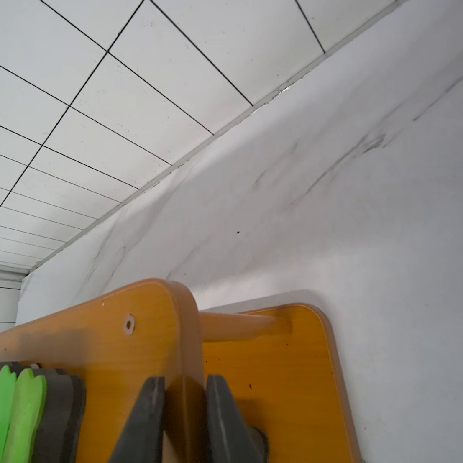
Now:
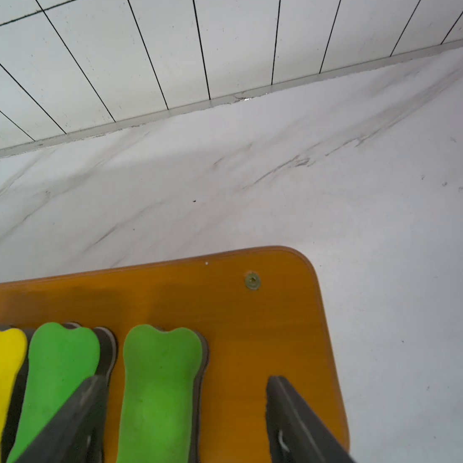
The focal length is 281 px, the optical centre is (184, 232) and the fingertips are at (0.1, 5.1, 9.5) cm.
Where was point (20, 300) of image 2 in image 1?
[23, 340]
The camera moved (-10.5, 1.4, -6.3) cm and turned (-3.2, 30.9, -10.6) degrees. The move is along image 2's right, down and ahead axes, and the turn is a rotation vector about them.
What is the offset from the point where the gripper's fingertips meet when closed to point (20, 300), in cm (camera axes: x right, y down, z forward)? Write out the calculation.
In image 1: (23, 340)
Lens distortion: small
Without the rotation = (23, 340) rotated by (3.2, -30.9, 10.6) degrees = (-345, 324)
Parallax in x = -345 - 20 = -365 px
Pixels from centre = -345 - 184 = -529 px
Depth = (focal length · move right - pixels from centre · move ahead) / parallax = (281 · (-10.5) - (-529) · (-6.3)) / (-365) = (-2950.5 - 3332.7) / (-365) = -6283.2 / (-365) = 17.2 cm
Right of the camera ≈ -10.0 cm
Down from the camera ≈ 3.9 cm
Offset = (right, down, depth) - fingertips = (-10.0, 3.9, 17.2) - (0.1, 5.1, 9.5) = (-10.1, -1.2, 7.7) cm
Is that point where the fingertips would close? no
